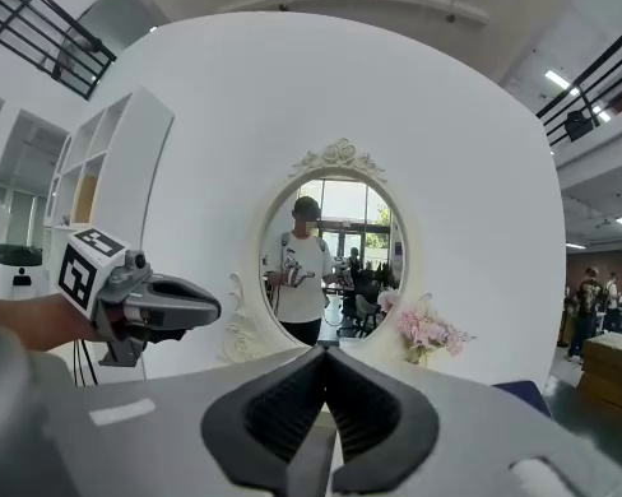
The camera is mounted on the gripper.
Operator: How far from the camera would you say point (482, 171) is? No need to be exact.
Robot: 19in
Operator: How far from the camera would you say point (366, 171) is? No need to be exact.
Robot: 21in
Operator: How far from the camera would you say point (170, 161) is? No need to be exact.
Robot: 29in
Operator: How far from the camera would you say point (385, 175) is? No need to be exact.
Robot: 21in
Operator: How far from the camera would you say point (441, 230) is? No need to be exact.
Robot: 20in
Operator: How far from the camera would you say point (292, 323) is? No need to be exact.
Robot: 23in
